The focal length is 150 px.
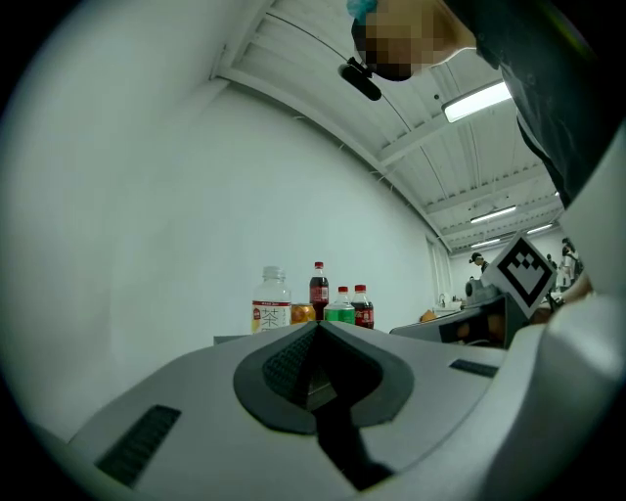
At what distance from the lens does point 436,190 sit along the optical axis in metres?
2.122

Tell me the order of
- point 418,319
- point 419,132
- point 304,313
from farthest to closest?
point 418,319, point 419,132, point 304,313

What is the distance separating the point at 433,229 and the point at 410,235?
69.33 inches

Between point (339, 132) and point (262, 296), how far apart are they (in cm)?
163.9

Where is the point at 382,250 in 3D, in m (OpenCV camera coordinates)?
(0.703, 0.009, 1.463)

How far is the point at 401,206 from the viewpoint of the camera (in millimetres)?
2177

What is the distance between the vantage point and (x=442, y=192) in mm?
2139

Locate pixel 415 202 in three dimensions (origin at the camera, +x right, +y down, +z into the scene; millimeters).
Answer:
(1727, -815, 2222)

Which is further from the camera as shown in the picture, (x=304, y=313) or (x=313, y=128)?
(x=313, y=128)

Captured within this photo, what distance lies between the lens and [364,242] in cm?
129.4

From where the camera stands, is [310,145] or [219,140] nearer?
[219,140]

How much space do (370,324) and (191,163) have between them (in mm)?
1025

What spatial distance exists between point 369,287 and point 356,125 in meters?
1.673

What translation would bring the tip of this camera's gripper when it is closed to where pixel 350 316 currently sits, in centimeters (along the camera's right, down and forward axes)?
(6.3, 8.2, 16.9)

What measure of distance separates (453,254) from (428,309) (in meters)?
4.075

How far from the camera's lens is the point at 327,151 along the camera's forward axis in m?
1.307

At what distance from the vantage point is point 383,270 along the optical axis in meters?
1.393

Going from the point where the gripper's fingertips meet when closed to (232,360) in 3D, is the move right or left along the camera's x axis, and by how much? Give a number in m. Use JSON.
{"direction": "left", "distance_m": 0.045}

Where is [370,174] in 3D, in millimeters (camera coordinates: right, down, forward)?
(715, -971, 1750)

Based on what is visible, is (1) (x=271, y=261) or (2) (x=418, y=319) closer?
(1) (x=271, y=261)

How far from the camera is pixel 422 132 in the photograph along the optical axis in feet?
3.746

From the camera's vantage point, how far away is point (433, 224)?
2955 millimetres

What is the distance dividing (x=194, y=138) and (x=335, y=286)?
1.272 m

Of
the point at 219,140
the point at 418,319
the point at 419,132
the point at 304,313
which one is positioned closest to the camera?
the point at 304,313

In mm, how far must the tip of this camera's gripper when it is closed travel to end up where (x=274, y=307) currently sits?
126

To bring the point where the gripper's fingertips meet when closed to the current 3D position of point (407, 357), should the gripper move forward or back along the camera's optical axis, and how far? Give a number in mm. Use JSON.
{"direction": "back", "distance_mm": 60}

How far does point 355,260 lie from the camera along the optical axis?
1.162 metres
